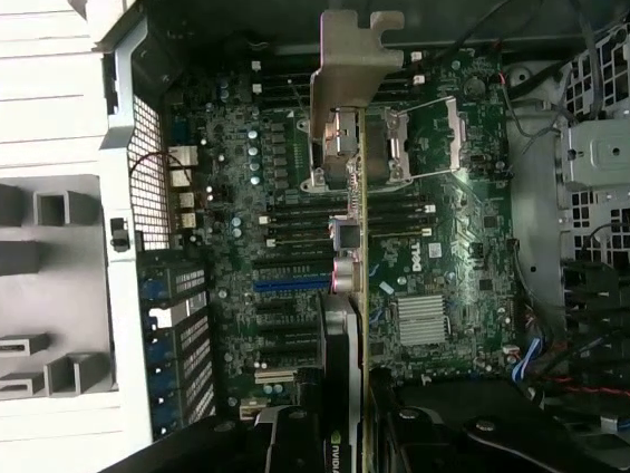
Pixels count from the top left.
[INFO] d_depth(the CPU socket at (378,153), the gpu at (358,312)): 10.0 in
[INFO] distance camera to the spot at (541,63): 16.9 in
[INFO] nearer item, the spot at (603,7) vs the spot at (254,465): the spot at (254,465)
